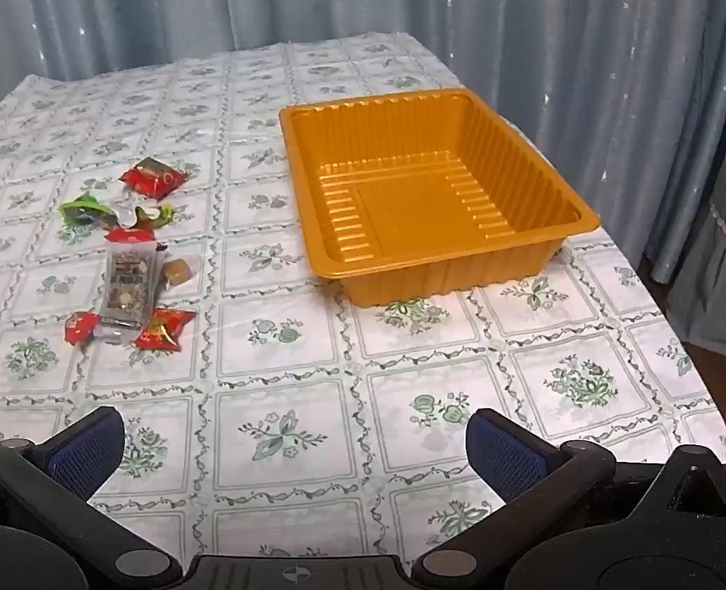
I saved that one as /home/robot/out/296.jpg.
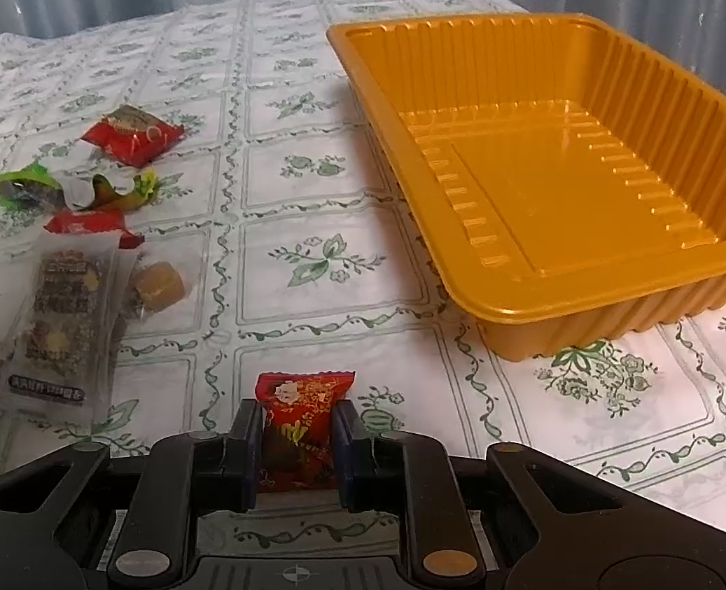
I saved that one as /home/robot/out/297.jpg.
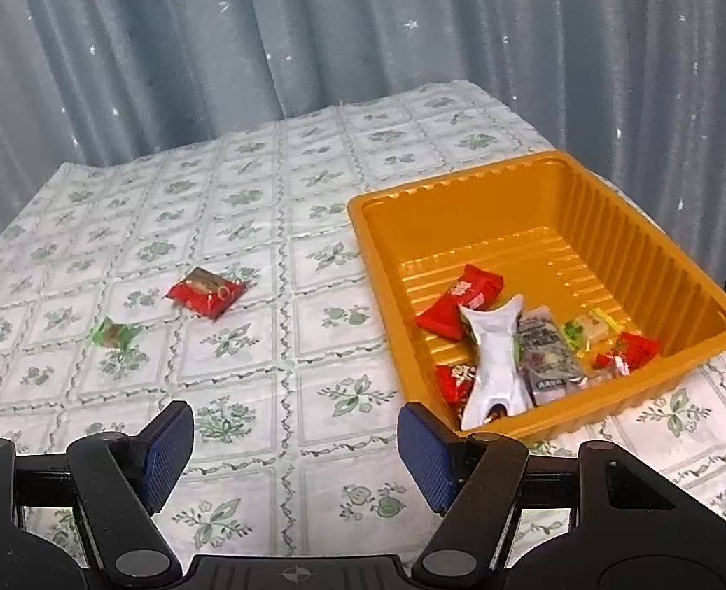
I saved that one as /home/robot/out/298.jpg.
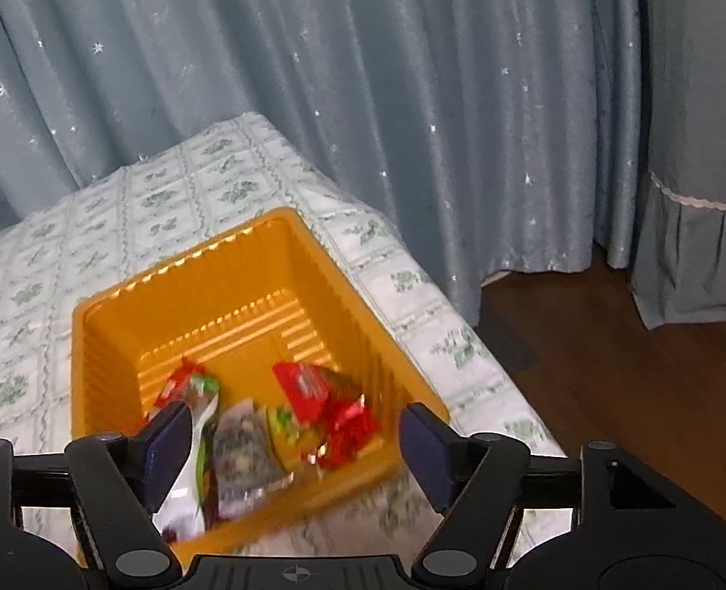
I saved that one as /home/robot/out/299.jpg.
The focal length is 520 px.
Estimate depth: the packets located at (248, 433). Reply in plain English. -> 33.1cm, roughly.
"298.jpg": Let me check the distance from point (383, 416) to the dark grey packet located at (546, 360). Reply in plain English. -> roughly 11.5cm
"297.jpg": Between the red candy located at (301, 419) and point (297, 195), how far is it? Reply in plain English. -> Looks like 17.8cm.
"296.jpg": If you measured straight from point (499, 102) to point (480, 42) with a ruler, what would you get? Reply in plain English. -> I get 15.5cm.
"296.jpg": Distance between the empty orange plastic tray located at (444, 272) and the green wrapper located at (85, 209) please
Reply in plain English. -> Best guess: 35.5cm.
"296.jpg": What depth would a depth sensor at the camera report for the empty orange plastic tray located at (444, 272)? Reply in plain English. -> 37.9cm, roughly.
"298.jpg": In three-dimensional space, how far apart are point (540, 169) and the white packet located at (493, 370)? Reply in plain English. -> The distance is about 23.3cm.
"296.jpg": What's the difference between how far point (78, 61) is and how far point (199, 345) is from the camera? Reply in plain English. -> Point (78, 61) sits 49.1cm further back.
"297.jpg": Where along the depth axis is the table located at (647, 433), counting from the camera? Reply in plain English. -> I'd say 17.3cm.
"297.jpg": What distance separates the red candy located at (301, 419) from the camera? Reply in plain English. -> About 13.6cm.
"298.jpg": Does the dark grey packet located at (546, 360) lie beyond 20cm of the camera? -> yes
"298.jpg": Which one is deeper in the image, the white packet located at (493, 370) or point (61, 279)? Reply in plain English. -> Point (61, 279) is deeper.
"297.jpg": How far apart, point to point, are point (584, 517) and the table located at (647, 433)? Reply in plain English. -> Close to 13.2cm.
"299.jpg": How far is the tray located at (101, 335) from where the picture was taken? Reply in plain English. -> Close to 40.8cm.
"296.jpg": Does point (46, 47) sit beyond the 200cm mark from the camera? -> no
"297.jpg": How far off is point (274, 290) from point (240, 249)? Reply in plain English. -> About 3.8cm.
